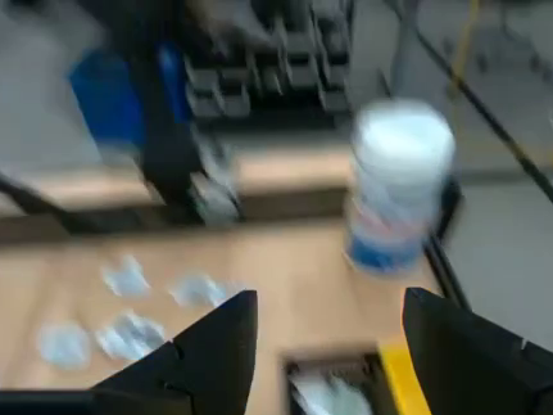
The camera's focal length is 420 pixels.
How far is the white-lidded jar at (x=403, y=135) from the end effector fingertips?
Answer:
approximately 41.7 centimetres
